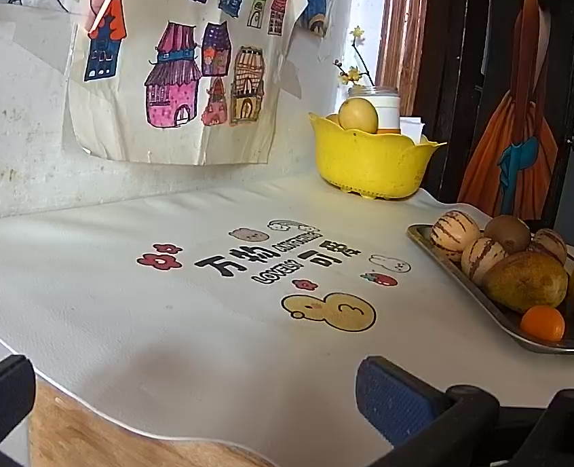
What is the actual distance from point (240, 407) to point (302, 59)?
24.79 inches

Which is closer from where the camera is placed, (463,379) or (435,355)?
(463,379)

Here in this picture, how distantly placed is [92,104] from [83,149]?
5.1cm

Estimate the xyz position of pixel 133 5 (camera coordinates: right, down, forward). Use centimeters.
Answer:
(-13.4, -21.2, 41.4)

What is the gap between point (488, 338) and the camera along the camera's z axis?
33.2 cm

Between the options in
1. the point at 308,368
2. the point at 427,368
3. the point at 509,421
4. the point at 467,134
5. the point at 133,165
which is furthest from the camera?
the point at 467,134

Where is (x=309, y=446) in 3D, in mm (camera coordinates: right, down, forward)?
(12, 86, 192)

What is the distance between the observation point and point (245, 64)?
59.9 cm

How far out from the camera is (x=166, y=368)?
22.3 cm

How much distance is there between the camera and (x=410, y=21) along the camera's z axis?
803 mm

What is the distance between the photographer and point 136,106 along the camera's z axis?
1.506 feet

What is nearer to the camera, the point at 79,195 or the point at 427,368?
the point at 427,368

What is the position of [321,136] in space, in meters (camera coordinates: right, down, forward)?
(0.053, -0.140, 0.727)

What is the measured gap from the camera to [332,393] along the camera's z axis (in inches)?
9.18

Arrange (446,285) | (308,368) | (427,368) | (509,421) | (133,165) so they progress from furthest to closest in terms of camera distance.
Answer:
(133,165) → (446,285) → (427,368) → (308,368) → (509,421)

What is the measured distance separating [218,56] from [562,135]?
1.36 m

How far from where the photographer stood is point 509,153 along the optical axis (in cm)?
125.0

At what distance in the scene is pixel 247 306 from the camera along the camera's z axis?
1.011 feet

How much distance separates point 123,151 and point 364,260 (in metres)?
0.24

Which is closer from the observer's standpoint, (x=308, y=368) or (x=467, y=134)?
(x=308, y=368)

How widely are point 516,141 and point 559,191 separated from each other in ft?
1.51

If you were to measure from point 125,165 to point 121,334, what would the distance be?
0.27 m

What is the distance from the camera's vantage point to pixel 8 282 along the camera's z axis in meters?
0.26
